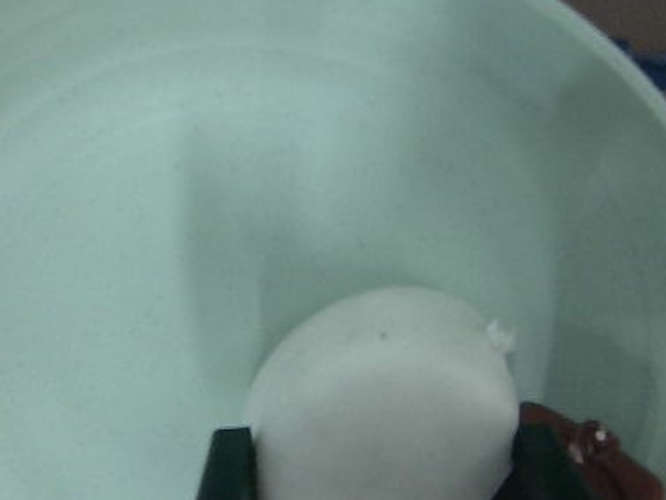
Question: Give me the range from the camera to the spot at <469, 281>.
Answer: approx. 17.3 cm

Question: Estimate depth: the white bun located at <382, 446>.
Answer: approx. 15.1 cm

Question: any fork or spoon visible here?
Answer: No, none visible.

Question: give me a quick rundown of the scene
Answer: The view looks down into a pale green, round-rimmed dish. A smooth, rounded white item that looks like a bun sits at the bottom of the frame between dark gripper tips. A shiny reddish-brown item is beside it at the lower right.

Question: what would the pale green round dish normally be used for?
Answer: It's normally used for holding or serving food.

